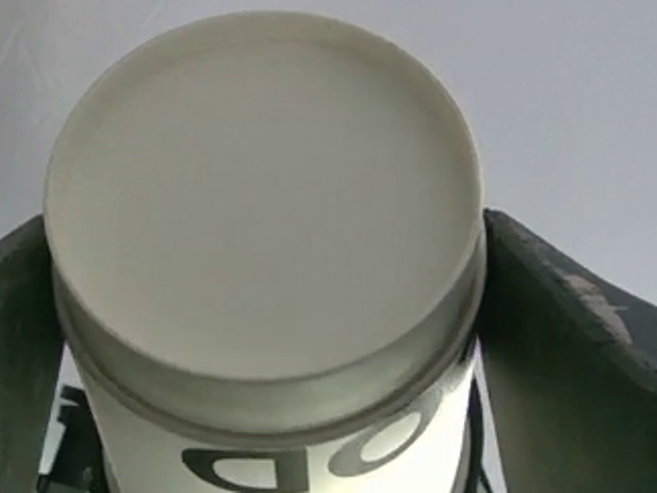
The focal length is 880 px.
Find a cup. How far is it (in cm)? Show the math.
Location: (266, 212)
Edges: (57, 308), (477, 308)
Apparent size = 477 - 57 = 420 px
Real size: about 5.8 cm
Depth = focal length * real size / apparent size = 880 * 5.8 / 420 = 12.2 cm
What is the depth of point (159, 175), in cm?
12.4
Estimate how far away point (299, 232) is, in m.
0.119
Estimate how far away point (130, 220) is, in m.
0.121
